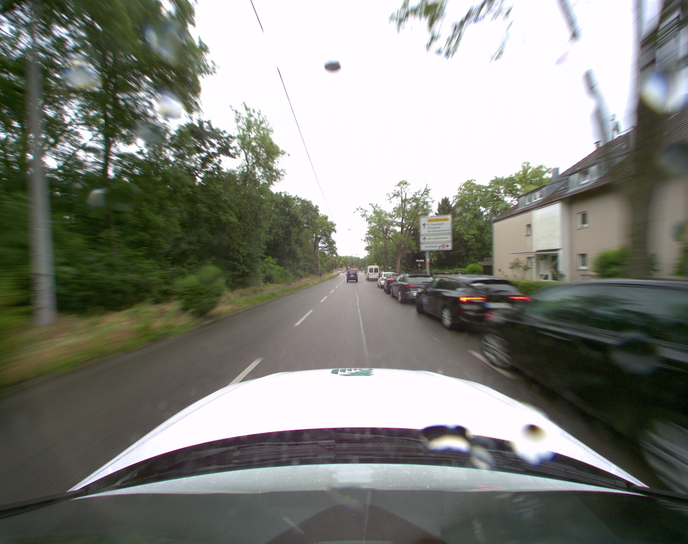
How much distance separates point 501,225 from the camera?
25.1 metres

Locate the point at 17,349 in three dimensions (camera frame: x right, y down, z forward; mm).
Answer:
(-4768, 1124, 3699)

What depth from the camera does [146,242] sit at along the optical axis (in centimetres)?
1467

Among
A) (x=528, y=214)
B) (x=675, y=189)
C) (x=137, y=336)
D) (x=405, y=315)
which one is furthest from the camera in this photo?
(x=528, y=214)

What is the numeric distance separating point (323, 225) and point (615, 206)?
65.9m

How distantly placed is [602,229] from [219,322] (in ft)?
69.0

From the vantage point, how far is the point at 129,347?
5618 millimetres

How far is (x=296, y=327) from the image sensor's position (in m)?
7.09

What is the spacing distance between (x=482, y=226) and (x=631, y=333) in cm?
3873

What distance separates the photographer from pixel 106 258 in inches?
471

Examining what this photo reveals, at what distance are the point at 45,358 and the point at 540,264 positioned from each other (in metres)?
25.5

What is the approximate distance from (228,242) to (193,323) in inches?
651

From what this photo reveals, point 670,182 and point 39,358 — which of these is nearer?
point 39,358

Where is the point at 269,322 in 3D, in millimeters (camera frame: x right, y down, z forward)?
(-2467, 1595, 7953)

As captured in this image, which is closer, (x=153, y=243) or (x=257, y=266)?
(x=153, y=243)

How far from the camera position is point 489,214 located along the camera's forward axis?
3535 cm

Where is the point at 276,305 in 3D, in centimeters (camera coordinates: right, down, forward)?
(-356, 170, 1261)

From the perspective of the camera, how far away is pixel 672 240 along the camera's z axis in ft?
38.9

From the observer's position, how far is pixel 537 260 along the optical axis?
791 inches

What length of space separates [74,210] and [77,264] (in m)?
5.10

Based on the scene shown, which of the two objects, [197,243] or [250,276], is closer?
[197,243]

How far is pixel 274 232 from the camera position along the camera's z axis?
41.0 m

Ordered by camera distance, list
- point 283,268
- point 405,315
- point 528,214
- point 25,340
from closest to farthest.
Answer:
point 25,340 < point 405,315 < point 528,214 < point 283,268
